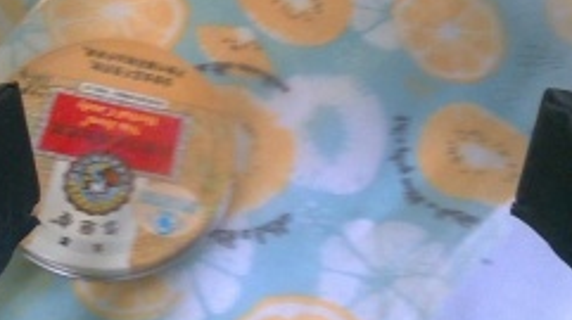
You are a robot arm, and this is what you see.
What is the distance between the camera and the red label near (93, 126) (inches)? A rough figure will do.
Its depth is about 6 in.
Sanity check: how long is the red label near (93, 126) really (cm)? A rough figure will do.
I'd guess 4 cm.
